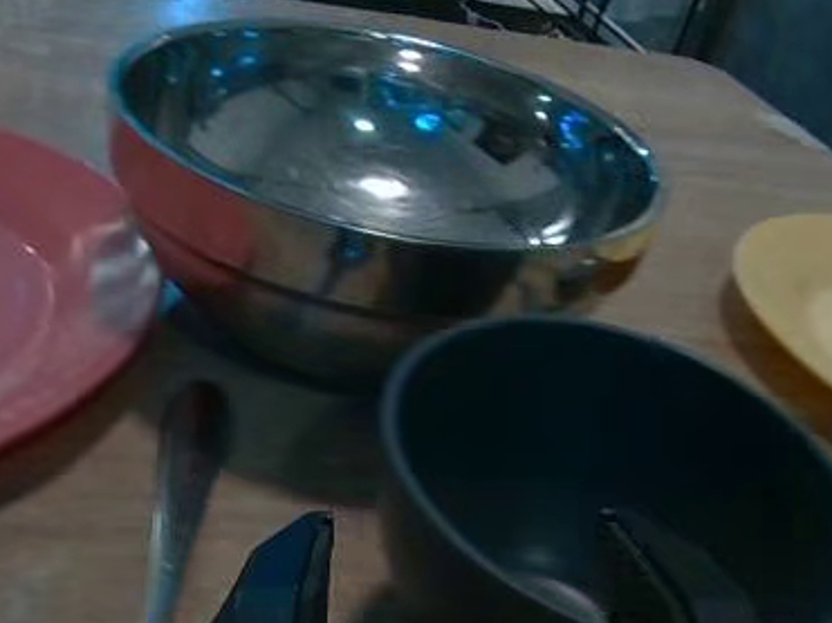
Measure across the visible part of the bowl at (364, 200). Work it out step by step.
Real size ≈ 15.6 cm
Opposite edges: (133, 200), (658, 200)
Size in the image = 658 - 133 = 525 px
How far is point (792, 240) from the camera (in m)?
0.41
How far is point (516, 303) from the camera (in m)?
0.25
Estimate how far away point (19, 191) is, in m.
0.32
